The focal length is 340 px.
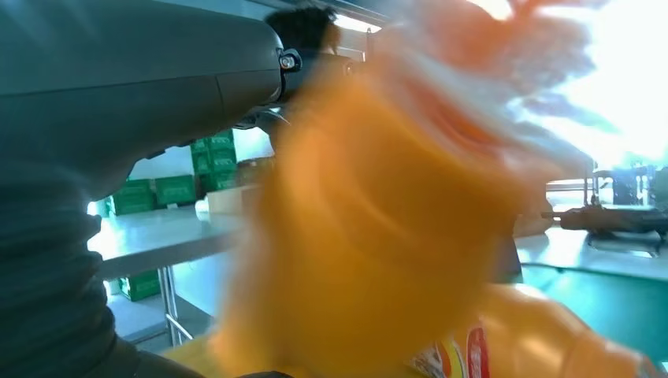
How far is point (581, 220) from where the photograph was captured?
601 millimetres

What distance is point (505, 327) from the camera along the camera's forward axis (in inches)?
8.08

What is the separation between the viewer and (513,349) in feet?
0.651
